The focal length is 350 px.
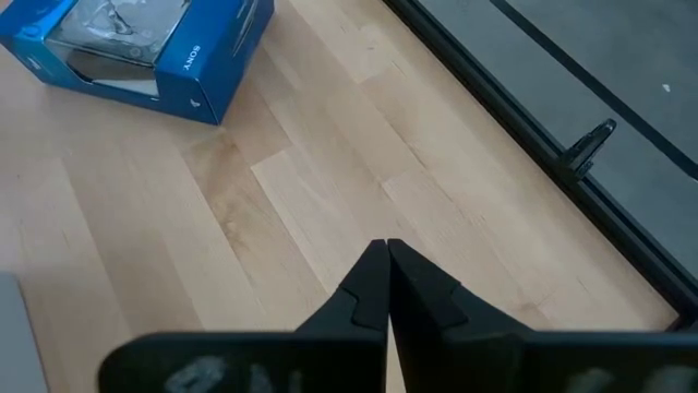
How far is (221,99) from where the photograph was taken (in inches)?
13.23

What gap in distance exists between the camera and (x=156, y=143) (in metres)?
0.333

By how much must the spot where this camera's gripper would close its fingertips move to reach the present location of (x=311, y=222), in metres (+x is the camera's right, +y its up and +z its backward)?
(-0.042, -0.003, -0.202)

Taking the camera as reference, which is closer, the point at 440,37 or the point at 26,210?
the point at 26,210

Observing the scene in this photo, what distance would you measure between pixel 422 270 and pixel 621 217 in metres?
0.334

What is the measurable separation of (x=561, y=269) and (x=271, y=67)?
0.342 m

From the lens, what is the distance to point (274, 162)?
0.333m

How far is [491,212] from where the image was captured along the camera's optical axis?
326mm

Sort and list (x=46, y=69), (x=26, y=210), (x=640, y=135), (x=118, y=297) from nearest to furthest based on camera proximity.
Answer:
(x=118, y=297), (x=26, y=210), (x=46, y=69), (x=640, y=135)

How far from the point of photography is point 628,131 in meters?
1.331

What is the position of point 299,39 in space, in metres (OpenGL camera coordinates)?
(-0.054, 0.176, -0.397)

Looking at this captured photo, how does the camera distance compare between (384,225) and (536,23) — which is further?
(536,23)

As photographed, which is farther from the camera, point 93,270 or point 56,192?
point 56,192

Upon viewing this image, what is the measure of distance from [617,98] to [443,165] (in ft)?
4.758

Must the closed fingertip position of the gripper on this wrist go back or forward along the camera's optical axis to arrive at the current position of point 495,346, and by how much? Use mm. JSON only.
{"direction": "back", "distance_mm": 67}

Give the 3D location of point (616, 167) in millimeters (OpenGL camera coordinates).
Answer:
(956, 105, -1252)

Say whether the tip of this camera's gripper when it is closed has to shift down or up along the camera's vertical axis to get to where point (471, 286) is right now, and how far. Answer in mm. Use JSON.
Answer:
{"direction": "down", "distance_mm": 56}

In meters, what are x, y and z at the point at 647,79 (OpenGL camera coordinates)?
(1.225, 0.482, -1.440)

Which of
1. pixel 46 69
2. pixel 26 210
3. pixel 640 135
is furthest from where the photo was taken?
pixel 640 135

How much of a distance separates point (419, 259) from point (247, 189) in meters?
0.256

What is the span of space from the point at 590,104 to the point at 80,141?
5.191 ft

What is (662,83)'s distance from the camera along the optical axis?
4.709 ft

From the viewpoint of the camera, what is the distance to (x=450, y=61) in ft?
1.280

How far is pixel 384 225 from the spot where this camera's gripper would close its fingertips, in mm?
206

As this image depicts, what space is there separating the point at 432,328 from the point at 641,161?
162.0 centimetres

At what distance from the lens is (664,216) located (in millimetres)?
1185

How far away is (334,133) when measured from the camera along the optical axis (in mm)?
349
